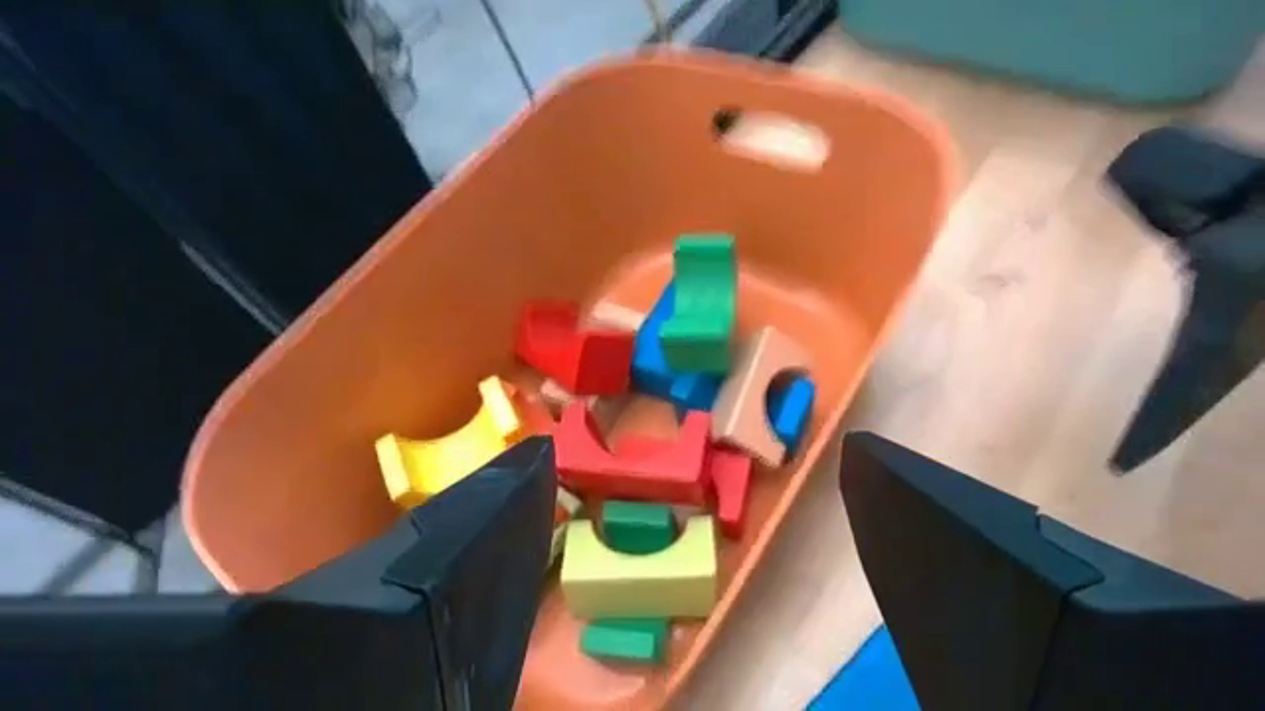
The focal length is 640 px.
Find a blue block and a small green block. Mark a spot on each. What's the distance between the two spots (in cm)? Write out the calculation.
Blue block: at (793, 397), depth: about 28.2 cm
Small green block: at (621, 640), depth: about 24.9 cm
Offset in the image plane: about 11.9 cm
Depth offset = 28.2 - 24.9 = 3.3 cm
Straight-line distance = sqrt(offset in the image plane^2 + depth offset^2) = sqrt(11.9^2 + 3.3^2) = 12.3 cm
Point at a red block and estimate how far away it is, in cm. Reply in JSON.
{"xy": [582, 356], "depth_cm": 29.0}
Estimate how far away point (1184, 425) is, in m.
0.209
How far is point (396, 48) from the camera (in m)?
2.456
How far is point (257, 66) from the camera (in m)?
1.134
